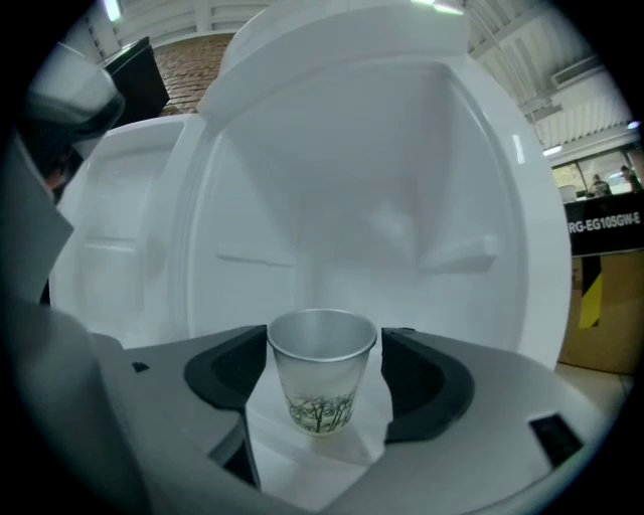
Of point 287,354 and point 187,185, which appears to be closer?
point 287,354

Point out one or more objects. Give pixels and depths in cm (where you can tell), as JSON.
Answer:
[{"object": "cup", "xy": [320, 381], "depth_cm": 6.0}, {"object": "white compartment floor", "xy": [292, 457]}]

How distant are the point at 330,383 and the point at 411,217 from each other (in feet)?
0.857

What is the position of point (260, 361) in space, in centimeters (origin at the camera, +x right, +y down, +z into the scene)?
(-3.4, 5.9, 7.0)

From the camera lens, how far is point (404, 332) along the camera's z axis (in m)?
0.067

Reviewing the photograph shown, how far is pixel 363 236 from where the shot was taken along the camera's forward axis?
0.262 meters

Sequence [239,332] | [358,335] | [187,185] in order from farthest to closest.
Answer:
[187,185] > [358,335] > [239,332]

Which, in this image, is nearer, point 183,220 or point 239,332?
point 239,332

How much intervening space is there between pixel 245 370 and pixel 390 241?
256 mm

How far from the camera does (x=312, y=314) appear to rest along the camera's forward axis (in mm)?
100

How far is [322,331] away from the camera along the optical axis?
10.1 cm

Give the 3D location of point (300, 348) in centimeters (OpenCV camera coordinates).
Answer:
(-1.5, 6.7, 9.6)

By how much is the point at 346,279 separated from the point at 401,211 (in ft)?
0.504

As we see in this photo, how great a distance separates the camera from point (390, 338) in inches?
2.64

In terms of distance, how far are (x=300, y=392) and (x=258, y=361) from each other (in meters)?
0.028

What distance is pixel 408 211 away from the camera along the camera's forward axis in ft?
0.778

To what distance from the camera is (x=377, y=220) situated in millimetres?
255

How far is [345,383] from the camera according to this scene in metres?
0.062
